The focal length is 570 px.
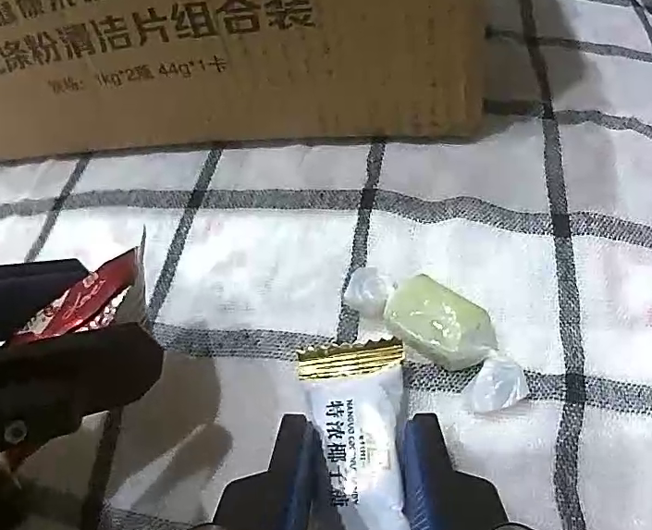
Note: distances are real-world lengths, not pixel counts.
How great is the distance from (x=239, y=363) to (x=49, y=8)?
130 mm

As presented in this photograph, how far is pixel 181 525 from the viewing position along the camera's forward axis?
4.88 inches

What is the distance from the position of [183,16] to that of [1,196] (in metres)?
0.124

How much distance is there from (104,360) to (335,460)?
0.171ft

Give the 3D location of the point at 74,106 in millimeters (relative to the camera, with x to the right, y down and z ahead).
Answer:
(-95, -59, 194)

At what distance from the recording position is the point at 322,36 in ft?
0.519

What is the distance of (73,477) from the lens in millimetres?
136

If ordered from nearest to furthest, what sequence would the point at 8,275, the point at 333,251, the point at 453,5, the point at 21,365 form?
the point at 21,365, the point at 8,275, the point at 453,5, the point at 333,251

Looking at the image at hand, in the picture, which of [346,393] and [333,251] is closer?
[346,393]

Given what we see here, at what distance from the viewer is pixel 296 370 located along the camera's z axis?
14.5 centimetres

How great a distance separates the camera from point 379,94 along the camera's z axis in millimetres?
173

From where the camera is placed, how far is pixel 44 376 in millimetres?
96

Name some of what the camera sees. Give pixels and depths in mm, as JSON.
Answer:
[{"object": "pale green wrapped candy", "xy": [438, 325], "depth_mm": 136}]

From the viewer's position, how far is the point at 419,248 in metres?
0.162

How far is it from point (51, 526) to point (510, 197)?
0.164m

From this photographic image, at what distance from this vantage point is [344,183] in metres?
0.183

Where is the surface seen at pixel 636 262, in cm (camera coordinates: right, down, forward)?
(8.9, -0.1, 14.6)

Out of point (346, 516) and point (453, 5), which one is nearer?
point (346, 516)
